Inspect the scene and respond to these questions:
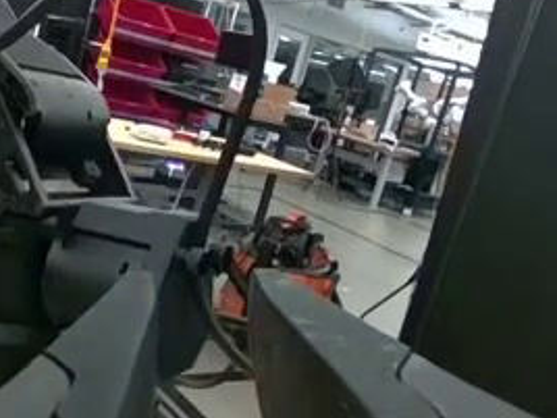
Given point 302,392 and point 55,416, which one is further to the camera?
point 302,392

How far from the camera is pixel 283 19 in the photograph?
5.532 m

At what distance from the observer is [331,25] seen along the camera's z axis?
5.643 meters

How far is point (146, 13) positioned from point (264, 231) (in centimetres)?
238.4

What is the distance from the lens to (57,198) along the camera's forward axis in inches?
11.80

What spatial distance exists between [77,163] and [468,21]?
5.953 metres

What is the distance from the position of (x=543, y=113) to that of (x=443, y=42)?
12.401 ft

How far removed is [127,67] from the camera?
4.507 m

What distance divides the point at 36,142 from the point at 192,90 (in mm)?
4495

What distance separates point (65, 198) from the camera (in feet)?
0.995

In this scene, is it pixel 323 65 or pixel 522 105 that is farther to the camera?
pixel 323 65

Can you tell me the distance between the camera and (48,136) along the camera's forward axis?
30.5 centimetres

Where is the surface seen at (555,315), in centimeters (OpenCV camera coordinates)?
(77.2, 30.0, 213.5)

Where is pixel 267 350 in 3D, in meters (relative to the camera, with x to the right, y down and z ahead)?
(-0.002, 0.020, 0.095)

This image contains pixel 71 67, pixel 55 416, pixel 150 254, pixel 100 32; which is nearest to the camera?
pixel 55 416

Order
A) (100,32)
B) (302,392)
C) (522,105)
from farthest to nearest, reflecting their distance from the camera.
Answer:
(100,32) → (522,105) → (302,392)

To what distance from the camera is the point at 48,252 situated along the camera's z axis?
311mm

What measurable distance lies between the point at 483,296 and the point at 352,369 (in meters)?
2.463

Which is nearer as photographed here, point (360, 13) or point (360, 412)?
point (360, 412)

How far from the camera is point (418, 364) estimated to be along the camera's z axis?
0.077 meters

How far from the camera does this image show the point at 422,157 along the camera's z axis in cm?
579.6

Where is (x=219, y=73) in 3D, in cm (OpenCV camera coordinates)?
(-44.4, -98.8, 488.8)

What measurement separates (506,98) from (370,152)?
3.411 meters
